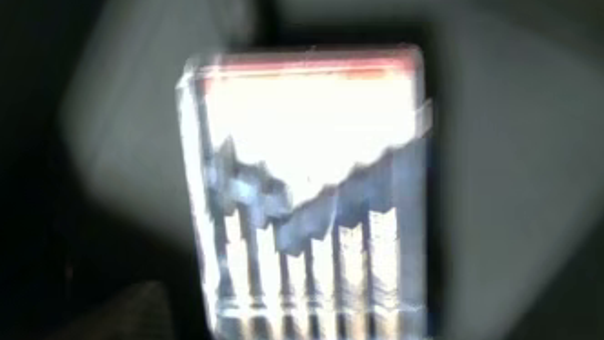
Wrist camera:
Which is nearest the camera out of pixel x=404, y=119 and pixel x=86, y=146?
Answer:
Between pixel x=404, y=119 and pixel x=86, y=146, the one that comes first in depth is pixel x=404, y=119.
what depth is pixel x=97, y=0 at
In cm, please.
Answer:
The depth of pixel x=97, y=0 is 20.6 centimetres.
Camera distance of pixel x=84, y=310? In cm, please.
Answer:
The distance between the lens and pixel x=84, y=310 is 24.9 centimetres.
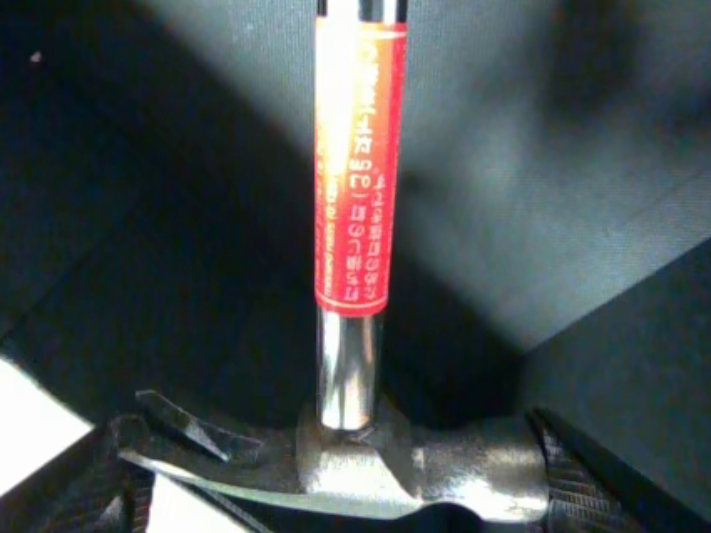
Which is nearest the camera out of pixel x=178, y=380 and pixel x=47, y=381?
Answer:
Between pixel x=178, y=380 and pixel x=47, y=381, the one that comes first in depth is pixel x=47, y=381.
what depth is pixel x=561, y=172 at
In cm, please.
Answer:
The depth of pixel x=561, y=172 is 14.5 centimetres.
Camera distance of pixel x=710, y=346? In cm, please.
Answer:
The distance between the lens and pixel x=710, y=346 is 12.8 centimetres.
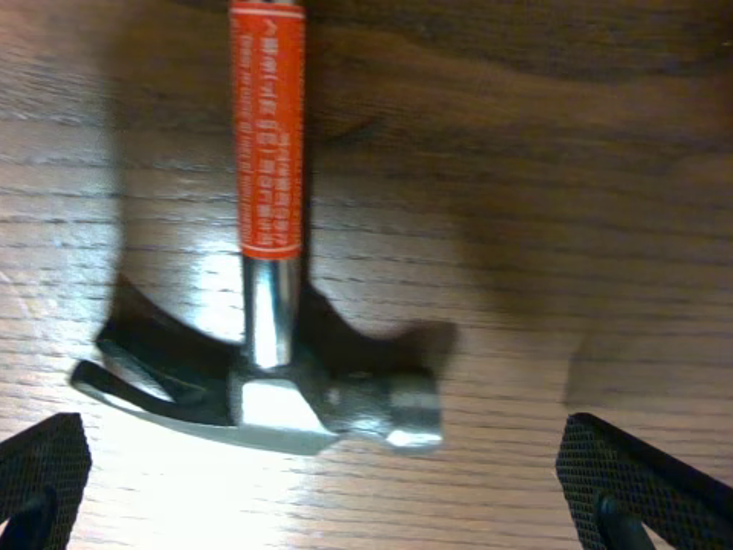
Which is nearest the camera out of pixel x=124, y=278 and pixel x=724, y=416?
Answer:
Between pixel x=124, y=278 and pixel x=724, y=416, the one that comes first in depth is pixel x=124, y=278.
what depth is pixel x=23, y=60 at
In cm, please.
Answer:
The depth of pixel x=23, y=60 is 7.3 centimetres.
Camera distance of pixel x=202, y=378? In cm, please.
Answer:
The distance between the lens and pixel x=202, y=378 is 9.8 centimetres.
